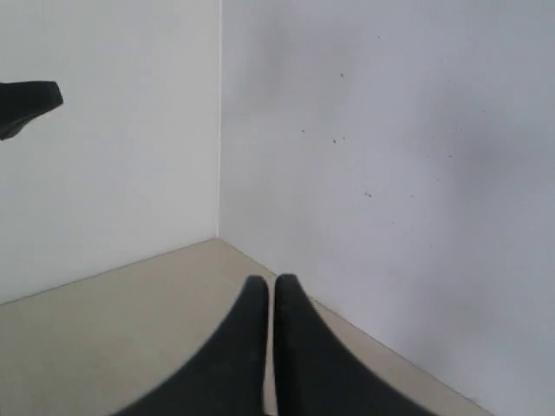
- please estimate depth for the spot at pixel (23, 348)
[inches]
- 34.1 in
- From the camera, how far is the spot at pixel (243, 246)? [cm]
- 128.6 cm
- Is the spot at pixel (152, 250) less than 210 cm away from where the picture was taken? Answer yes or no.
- Yes
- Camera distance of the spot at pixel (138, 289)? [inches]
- 42.8 in
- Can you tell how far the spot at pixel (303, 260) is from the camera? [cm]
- 108.6 cm
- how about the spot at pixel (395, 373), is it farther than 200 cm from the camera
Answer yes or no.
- No
